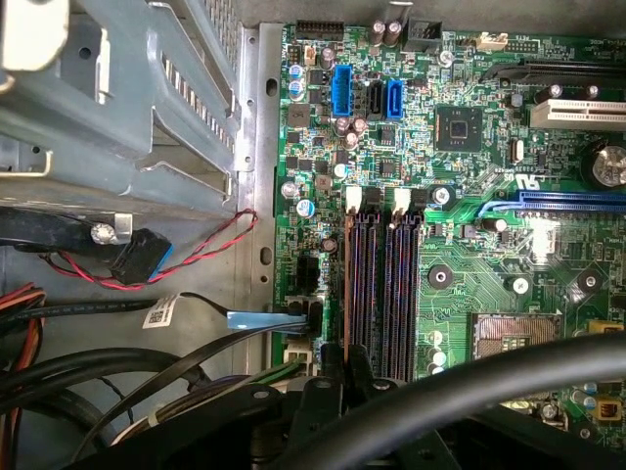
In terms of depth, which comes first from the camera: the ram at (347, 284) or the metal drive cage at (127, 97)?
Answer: the metal drive cage
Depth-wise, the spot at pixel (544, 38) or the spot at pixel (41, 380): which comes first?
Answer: the spot at pixel (41, 380)
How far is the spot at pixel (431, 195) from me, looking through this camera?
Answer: about 185 millimetres
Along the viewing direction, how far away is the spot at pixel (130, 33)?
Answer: about 69 millimetres
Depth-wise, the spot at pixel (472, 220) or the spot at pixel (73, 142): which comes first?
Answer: the spot at pixel (73, 142)
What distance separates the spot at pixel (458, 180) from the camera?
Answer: about 186 millimetres
